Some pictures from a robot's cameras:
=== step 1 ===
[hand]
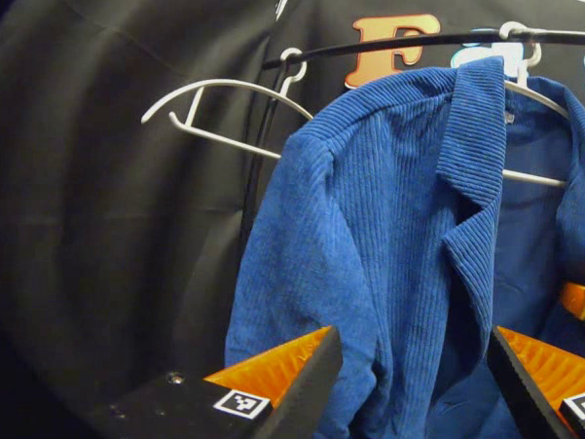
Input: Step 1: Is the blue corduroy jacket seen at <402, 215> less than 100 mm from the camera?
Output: no
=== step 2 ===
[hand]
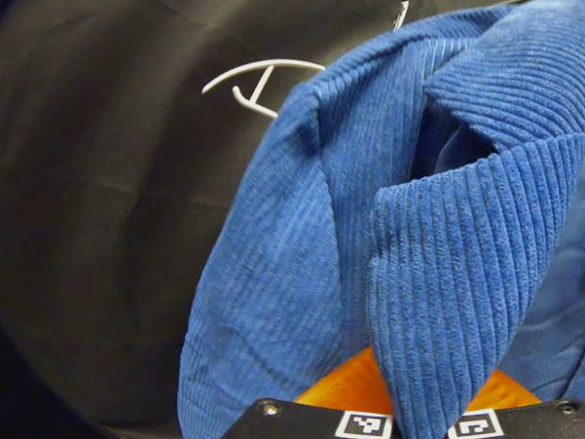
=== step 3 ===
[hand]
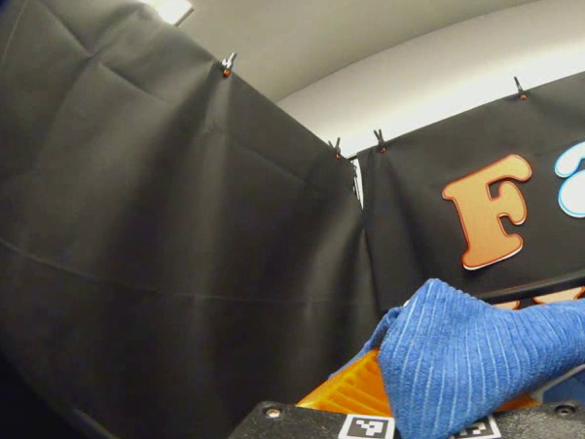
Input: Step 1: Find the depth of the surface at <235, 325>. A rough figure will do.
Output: 199 mm
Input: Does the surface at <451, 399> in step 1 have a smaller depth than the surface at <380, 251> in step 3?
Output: yes
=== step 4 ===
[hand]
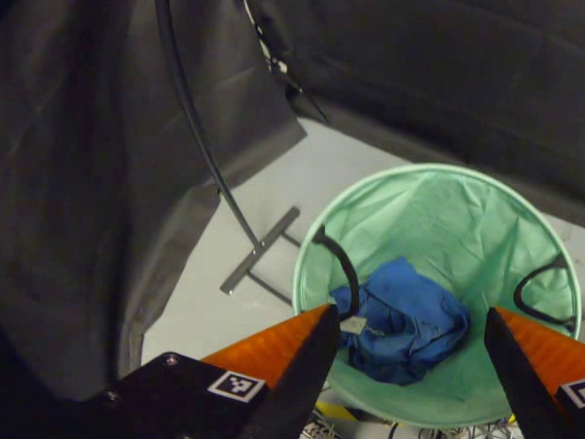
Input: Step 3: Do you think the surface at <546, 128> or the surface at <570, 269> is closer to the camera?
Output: the surface at <570, 269>
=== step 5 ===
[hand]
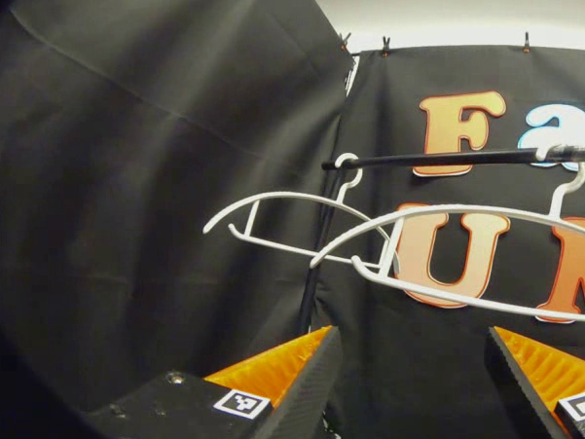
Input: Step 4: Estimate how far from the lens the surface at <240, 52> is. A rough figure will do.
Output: 716 mm
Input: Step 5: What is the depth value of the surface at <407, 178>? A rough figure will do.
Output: 833 mm
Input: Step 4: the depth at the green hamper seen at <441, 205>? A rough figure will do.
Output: 396 mm
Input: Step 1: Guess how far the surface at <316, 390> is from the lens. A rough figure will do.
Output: 116 mm
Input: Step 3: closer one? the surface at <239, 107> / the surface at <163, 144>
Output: the surface at <163, 144>
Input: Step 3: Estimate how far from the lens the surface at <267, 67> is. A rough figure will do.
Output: 2156 mm
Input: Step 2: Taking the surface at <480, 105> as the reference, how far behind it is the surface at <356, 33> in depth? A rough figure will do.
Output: 687 mm
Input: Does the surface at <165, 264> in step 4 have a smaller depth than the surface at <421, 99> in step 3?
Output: yes
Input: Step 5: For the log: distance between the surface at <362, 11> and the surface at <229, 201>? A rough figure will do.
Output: 2004 mm
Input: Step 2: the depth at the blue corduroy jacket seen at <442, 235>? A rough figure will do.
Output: 79 mm
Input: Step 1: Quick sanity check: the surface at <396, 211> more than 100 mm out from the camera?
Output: yes
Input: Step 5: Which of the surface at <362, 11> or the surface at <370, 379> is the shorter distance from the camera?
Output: the surface at <370, 379>
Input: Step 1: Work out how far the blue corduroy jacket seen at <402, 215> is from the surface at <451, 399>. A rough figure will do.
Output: 284 mm
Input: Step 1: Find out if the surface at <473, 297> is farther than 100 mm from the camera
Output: yes
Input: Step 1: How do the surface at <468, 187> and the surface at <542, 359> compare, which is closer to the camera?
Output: the surface at <542, 359>
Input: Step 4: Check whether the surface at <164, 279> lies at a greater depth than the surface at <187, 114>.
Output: yes
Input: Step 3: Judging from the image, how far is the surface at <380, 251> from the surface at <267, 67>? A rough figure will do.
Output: 1925 mm
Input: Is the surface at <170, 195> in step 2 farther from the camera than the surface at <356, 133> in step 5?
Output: no
